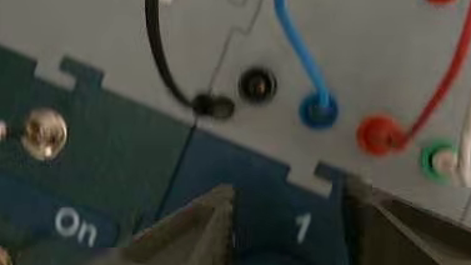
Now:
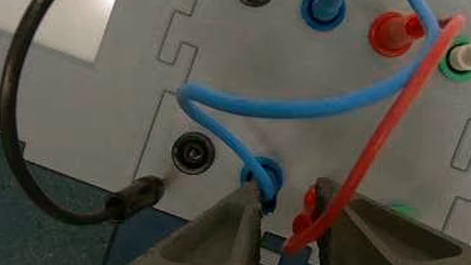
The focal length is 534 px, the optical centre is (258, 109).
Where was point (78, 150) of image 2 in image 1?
[152, 80]
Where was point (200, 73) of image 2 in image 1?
[267, 14]
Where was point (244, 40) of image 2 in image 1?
out of view
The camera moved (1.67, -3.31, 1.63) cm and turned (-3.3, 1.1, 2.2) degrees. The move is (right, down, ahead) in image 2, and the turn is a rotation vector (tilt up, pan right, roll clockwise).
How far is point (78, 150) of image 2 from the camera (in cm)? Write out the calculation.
Same point in image 1: (152, 80)
Lens distortion: small
Without the rotation = (152, 80) rotated by (3.3, -1.1, -2.2) degrees = (139, 53)
Parallax in y = 53 - 150 = -97 px
Pixels from centre = 53 - 109 = -56 px
Depth = (focal length * move down - pixels from centre * move ahead) / parallax = (534 * (-3.31) - (-56) * 1.63) / (-97) = (-1767.54 - (-91.28)) / (-97) = -1676.26 / (-97) = 17.3 cm
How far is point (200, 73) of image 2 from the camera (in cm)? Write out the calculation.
Same point in image 1: (267, 14)
Lens distortion: small
Without the rotation = (267, 14) rotated by (3.3, -1.1, -2.2) degrees = (253, -18)
Parallax in y = -18 - 73 = -91 px
Pixels from centre = -18 - 109 = -127 px
Depth = (focal length * move down - pixels from centre * move ahead) / parallax = (534 * (-3.31) - (-127) * 1.63) / (-91) = (-1767.54 - (-207.01)) / (-91) = -1560.53 / (-91) = 17.1 cm
